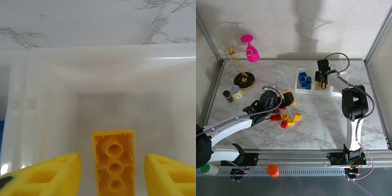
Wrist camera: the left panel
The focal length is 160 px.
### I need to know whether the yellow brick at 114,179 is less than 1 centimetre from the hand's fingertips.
no

